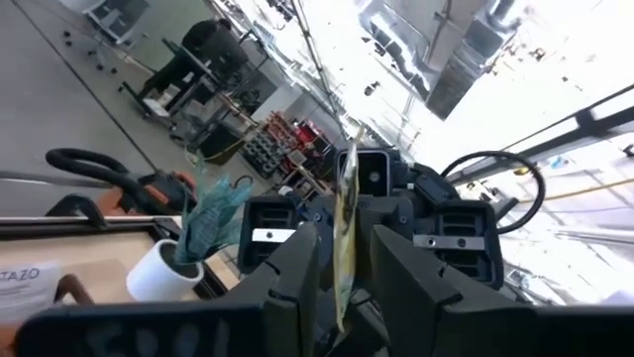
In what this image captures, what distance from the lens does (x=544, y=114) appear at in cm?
299.7

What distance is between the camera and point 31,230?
17.20 inches

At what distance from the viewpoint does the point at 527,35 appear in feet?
8.75

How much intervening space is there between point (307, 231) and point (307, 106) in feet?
16.81

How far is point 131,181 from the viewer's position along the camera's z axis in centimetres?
159.4

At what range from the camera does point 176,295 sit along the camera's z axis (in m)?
0.52

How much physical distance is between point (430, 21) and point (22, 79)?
12.579ft

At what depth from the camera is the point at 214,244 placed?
1.669 feet

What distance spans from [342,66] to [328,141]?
116.5 cm

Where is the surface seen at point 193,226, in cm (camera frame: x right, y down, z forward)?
(-19.6, 7.0, 49.8)

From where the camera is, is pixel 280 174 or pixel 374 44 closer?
pixel 374 44

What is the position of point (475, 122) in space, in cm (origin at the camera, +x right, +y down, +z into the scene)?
(189.0, -71.6, 386.3)

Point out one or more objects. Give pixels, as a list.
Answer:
- edge-on sachet [344, 233]

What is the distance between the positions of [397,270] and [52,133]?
2989mm

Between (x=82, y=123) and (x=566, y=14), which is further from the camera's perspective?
(x=82, y=123)

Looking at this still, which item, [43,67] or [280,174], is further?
[280,174]

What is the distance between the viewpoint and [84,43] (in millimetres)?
4077

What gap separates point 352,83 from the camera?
16.242 ft
